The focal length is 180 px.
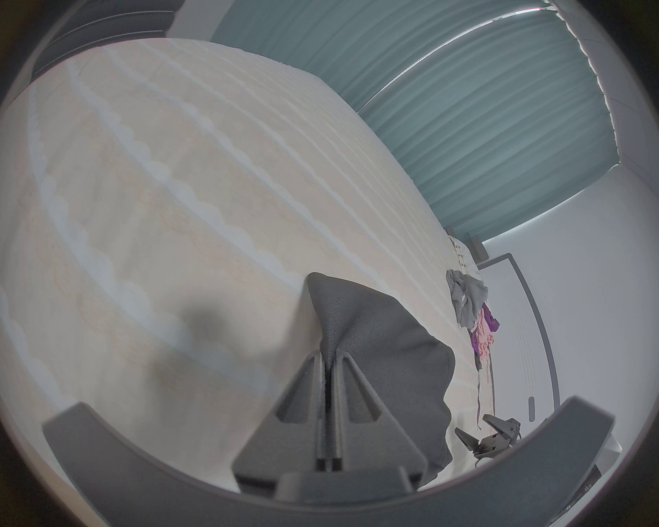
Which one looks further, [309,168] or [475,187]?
[475,187]

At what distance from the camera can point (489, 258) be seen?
4.298 feet

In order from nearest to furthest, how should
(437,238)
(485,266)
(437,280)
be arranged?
(437,280)
(437,238)
(485,266)

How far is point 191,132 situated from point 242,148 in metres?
0.055

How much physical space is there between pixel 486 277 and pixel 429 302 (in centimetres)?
143.6

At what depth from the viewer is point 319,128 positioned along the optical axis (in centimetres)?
31.5

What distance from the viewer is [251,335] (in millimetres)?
104

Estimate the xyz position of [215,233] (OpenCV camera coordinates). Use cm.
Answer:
(-8.0, -2.1, 11.2)

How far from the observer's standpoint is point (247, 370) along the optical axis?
0.093 metres

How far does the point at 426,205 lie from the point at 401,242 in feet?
2.953

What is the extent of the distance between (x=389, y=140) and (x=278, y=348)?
61.40 inches

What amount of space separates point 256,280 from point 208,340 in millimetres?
51

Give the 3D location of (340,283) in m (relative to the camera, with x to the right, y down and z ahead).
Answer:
(0.011, 0.017, 0.156)

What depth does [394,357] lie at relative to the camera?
16.9cm

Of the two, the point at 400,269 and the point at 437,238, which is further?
the point at 437,238

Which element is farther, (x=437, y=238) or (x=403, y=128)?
(x=403, y=128)

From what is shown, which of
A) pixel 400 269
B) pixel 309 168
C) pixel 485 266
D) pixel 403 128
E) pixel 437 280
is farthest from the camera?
pixel 485 266

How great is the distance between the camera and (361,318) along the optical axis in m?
0.152

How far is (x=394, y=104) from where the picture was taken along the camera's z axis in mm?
974

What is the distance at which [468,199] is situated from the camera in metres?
1.293

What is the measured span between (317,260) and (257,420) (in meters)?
0.138

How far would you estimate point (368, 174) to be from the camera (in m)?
0.396

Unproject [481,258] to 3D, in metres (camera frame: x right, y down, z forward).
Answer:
(1.430, -0.047, 1.353)
